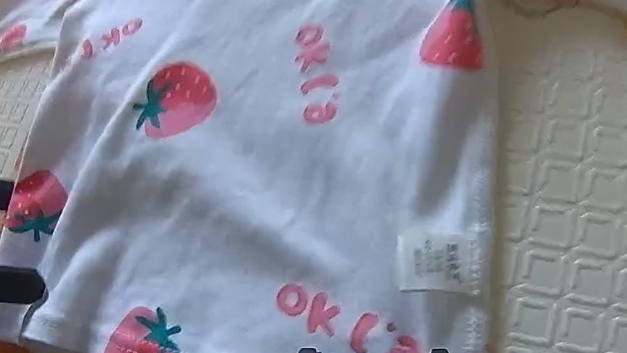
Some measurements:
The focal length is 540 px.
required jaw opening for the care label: 2.5 cm
